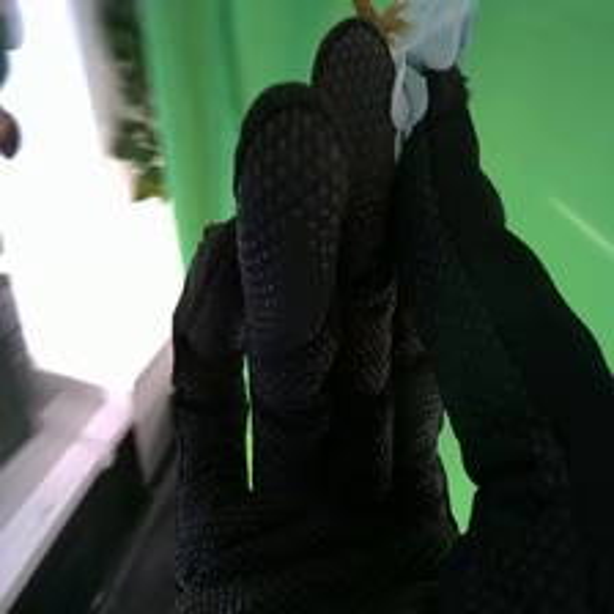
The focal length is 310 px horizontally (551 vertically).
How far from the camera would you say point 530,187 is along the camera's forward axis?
351 mm

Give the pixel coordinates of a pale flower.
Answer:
(428,39)

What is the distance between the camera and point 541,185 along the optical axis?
0.346m
